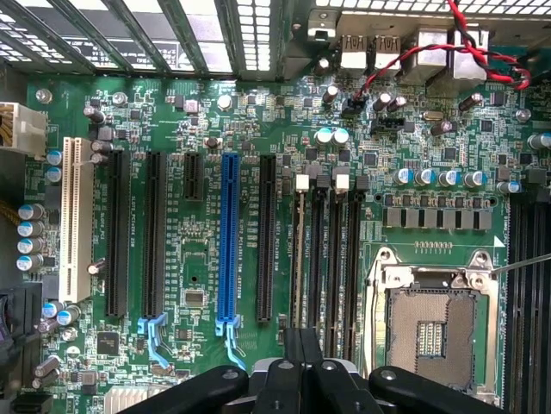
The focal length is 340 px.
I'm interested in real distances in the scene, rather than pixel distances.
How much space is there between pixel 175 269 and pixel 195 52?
115 millimetres

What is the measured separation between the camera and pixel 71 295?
175mm

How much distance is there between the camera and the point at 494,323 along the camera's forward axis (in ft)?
0.639

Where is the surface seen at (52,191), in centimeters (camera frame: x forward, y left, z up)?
(18.5, 12.3, 1.1)

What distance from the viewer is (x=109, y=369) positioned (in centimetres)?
19.1

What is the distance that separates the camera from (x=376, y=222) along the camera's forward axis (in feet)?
0.636

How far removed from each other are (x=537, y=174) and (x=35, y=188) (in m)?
0.284

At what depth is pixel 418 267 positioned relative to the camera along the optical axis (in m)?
0.191

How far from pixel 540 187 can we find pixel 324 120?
0.130 meters

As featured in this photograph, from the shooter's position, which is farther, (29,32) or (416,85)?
(416,85)

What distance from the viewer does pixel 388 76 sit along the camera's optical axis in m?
0.190

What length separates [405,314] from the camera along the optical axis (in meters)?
0.193

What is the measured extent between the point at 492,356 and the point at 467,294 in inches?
1.58

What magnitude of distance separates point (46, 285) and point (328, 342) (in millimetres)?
162

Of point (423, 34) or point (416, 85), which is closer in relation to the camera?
point (423, 34)

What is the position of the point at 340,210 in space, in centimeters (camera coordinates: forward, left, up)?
(18.9, -3.7, 0.0)

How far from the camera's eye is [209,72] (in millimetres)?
186

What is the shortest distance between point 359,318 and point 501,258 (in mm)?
90

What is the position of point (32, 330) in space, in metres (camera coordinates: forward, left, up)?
(0.181, 0.131, -0.065)

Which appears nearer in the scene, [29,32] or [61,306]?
[29,32]

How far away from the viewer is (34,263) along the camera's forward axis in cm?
18.2
